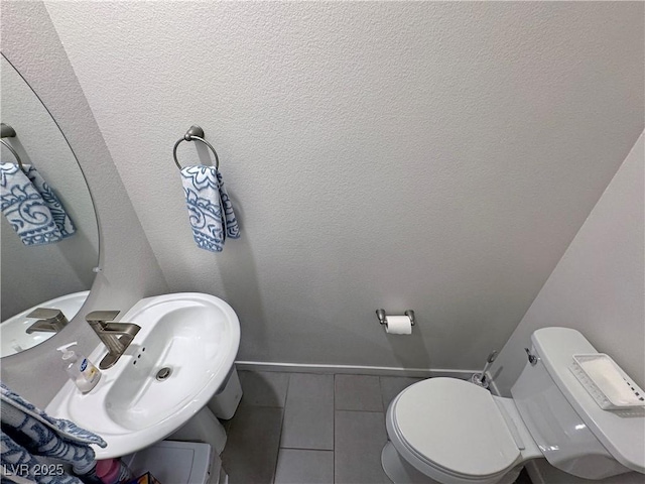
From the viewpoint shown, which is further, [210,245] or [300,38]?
[210,245]

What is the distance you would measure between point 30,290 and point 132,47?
689 mm

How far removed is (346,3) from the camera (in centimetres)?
66

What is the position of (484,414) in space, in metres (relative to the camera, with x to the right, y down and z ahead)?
(0.62, 0.66, 1.04)

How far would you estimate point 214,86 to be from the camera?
77 cm

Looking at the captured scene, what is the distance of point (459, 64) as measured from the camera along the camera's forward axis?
0.72 m

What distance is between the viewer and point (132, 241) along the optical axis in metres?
1.04

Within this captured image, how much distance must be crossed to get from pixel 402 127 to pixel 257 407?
1532 mm

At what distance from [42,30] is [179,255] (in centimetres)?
76

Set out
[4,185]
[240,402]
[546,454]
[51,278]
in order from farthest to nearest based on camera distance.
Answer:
1. [240,402]
2. [546,454]
3. [51,278]
4. [4,185]

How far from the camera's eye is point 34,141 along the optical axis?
2.27 ft

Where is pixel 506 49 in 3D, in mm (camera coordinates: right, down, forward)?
(470, -491, 700)

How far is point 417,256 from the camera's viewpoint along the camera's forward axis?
1.11m

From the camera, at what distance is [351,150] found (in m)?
0.87

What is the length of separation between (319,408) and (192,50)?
1.64 m

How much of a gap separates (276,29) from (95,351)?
1.14m

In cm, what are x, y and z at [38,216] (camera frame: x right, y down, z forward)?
(-73, -7, 70)

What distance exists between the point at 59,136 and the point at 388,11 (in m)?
0.92

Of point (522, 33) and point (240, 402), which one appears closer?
point (522, 33)

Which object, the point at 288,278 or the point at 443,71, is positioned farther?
the point at 288,278

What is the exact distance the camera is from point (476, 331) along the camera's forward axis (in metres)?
1.36

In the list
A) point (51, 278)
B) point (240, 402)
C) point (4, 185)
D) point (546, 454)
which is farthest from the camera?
point (240, 402)

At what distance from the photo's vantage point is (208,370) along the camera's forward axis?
2.85ft
